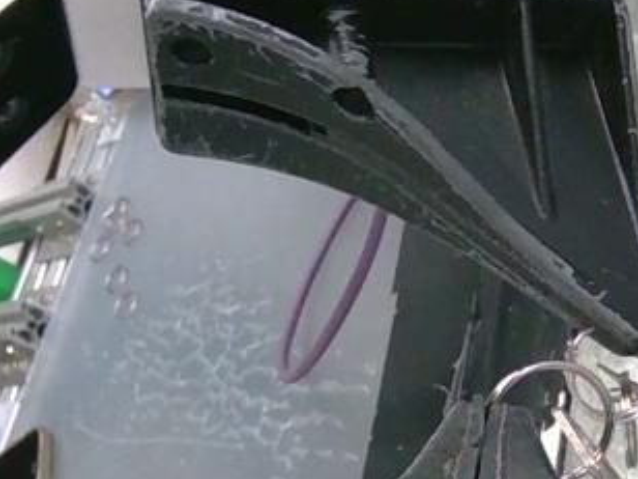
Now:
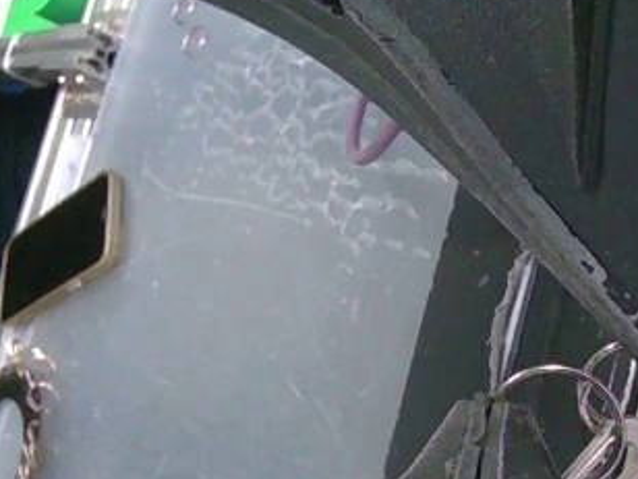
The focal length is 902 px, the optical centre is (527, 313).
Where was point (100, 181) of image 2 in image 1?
[29, 438]
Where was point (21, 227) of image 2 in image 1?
out of view
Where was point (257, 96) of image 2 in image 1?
[188, 344]
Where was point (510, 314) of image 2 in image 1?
out of view
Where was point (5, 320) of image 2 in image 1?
out of view
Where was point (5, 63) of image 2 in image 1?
out of view
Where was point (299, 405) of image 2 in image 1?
out of view
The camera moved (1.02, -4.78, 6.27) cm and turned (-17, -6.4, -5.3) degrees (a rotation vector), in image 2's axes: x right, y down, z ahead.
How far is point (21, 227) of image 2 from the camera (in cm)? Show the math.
In image 1: out of view, so can't triangulate
Depth ~ 72.0 cm
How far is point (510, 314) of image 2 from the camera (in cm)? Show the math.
In image 1: out of view, so can't triangulate
Depth ~ 40.1 cm
